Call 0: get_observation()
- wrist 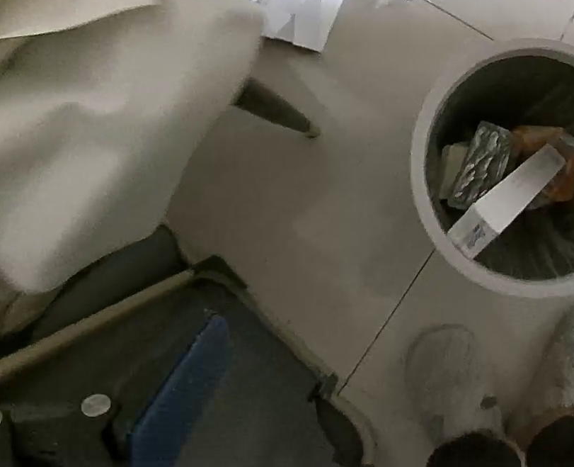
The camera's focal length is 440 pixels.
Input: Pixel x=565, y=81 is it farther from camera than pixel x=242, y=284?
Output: No.
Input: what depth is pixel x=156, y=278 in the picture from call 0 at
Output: 0.605 meters.
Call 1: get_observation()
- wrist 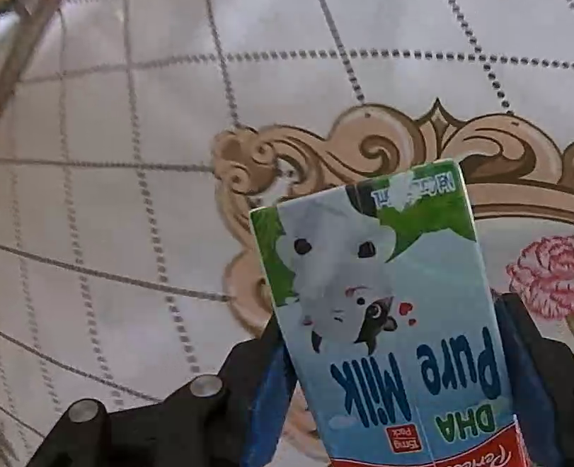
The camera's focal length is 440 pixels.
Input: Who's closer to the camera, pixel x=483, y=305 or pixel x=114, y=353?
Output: Pixel x=483, y=305.
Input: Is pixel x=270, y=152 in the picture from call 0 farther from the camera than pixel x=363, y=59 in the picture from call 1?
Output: Yes.
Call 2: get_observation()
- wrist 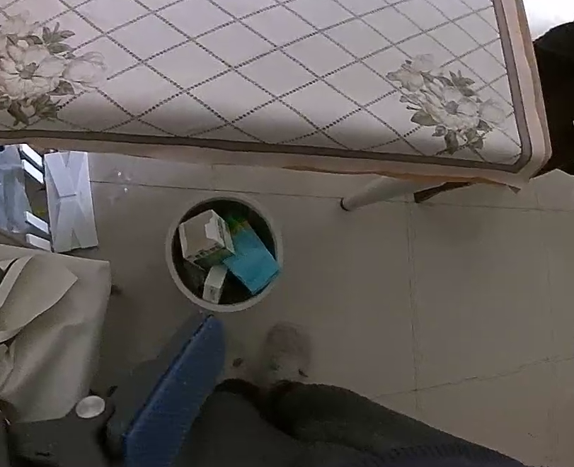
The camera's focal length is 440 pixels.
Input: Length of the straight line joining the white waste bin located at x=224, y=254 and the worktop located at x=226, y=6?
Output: 0.538 meters.
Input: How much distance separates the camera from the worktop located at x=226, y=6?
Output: 0.440 meters.
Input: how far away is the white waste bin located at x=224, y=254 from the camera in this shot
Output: 0.888 meters.
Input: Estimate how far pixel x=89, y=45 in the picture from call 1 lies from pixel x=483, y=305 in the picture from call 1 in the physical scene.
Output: 0.232 meters.
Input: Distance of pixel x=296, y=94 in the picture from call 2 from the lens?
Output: 0.449 meters.
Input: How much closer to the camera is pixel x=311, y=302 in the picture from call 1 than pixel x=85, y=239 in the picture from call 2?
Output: 0.979 meters.
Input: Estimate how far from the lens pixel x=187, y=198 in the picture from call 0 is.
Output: 0.757 meters.
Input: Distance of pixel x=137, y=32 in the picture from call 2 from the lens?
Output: 0.412 meters.
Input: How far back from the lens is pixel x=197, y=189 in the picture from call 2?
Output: 1.172 meters.
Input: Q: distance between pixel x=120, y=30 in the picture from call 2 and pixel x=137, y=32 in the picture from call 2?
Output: 0.020 meters.
